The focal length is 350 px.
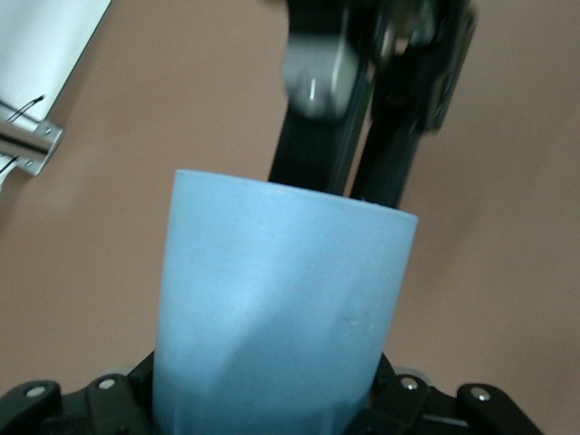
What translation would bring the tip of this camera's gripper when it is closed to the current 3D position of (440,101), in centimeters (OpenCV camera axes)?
(10.6, -13.9, 6.1)

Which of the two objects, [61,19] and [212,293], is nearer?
[212,293]

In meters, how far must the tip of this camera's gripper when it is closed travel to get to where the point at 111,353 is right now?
0.448

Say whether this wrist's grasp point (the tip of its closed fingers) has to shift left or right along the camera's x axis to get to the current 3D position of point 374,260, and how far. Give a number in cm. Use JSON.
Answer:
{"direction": "right", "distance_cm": 3.2}

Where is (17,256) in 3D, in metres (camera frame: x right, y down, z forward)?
(-0.419, 0.053, 0.529)

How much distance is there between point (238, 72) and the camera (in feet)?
1.719

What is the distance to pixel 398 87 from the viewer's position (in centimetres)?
21.8

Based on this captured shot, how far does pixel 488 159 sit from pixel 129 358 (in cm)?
58.6

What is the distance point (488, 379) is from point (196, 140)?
0.529 m

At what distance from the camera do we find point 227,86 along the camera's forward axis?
52.3 cm

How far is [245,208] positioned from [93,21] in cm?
63.9

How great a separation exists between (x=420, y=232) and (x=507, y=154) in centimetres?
16.3

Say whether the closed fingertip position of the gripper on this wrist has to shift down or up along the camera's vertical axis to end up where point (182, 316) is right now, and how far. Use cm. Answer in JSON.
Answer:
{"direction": "up", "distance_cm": 3.7}

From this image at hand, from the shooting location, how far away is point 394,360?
0.479 m

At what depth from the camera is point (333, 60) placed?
14.7 centimetres

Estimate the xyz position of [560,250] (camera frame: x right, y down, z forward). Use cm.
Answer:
(36.3, 4.0, 47.2)

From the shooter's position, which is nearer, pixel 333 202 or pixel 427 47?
pixel 333 202

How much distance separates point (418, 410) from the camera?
0.097 metres

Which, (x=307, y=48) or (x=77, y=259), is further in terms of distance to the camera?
(x=77, y=259)

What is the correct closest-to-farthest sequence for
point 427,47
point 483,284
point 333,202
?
1. point 333,202
2. point 427,47
3. point 483,284

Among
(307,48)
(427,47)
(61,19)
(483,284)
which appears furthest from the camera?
(61,19)

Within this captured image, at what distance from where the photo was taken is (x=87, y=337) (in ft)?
1.680

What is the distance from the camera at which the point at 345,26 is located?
0.144m

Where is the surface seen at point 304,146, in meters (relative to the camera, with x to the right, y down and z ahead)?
(0.005, -0.035, 0.163)

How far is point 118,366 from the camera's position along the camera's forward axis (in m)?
0.506

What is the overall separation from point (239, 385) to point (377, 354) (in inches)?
1.72

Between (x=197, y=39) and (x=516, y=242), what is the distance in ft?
1.801
